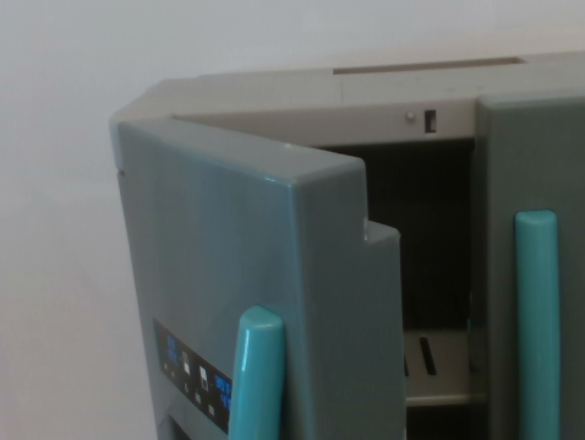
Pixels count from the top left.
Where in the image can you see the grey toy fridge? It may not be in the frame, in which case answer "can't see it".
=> (426, 90)
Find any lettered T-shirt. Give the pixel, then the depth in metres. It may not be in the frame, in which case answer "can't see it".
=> can't see it
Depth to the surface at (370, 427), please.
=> About 0.280 m from the camera.
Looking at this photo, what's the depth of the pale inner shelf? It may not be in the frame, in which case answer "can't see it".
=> I'd say 0.436 m.
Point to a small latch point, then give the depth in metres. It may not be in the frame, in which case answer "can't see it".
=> (430, 120), 0.362 m
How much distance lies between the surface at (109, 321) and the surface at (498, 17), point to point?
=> Just about 0.389 m.
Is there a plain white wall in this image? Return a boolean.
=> True
